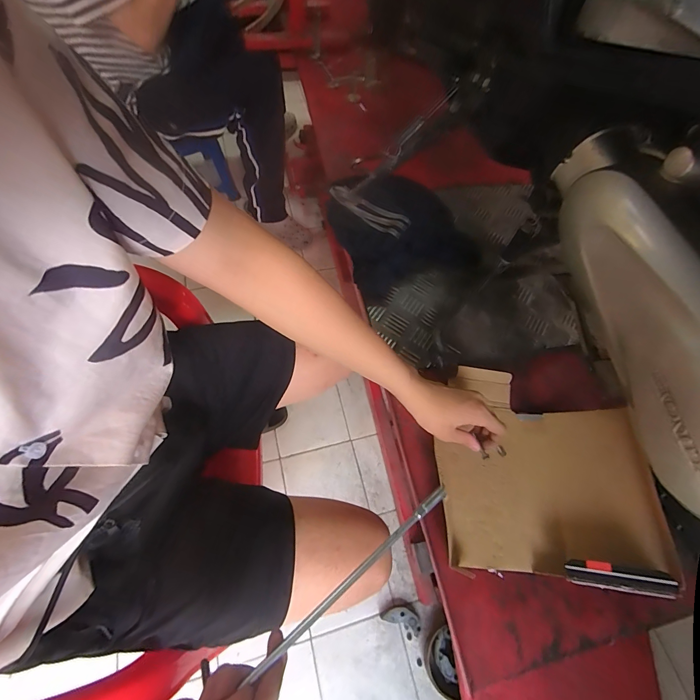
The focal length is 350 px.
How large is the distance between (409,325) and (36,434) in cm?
48.3

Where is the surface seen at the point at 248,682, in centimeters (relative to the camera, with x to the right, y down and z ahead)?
(-7.8, 25.7, 27.1)

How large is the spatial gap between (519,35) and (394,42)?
79.7 cm

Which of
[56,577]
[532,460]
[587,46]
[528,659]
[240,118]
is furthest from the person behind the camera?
[240,118]

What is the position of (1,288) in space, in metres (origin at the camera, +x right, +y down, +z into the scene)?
(-0.197, -0.035, 0.198)

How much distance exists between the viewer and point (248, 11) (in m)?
0.92

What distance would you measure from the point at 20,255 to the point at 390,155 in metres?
0.43

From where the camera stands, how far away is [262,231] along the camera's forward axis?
0.34 metres

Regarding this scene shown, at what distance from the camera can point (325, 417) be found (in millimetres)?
988

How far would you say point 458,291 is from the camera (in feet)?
2.08

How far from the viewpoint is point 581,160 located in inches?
13.38

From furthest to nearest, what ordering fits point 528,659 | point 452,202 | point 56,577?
point 452,202
point 528,659
point 56,577

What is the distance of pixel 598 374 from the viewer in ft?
1.40

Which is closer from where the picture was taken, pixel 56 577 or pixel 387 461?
pixel 56 577

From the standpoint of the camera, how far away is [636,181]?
0.30 m

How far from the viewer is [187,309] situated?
22.42 inches

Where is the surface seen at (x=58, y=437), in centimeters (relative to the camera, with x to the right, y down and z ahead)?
(-22.5, 6.8, 27.0)

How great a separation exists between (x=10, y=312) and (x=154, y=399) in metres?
0.16

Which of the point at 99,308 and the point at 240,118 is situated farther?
the point at 240,118

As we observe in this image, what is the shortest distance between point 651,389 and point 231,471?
54.2 cm

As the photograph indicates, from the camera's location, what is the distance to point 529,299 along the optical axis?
63.9 centimetres

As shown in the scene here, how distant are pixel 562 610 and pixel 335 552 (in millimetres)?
286

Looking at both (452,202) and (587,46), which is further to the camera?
(452,202)
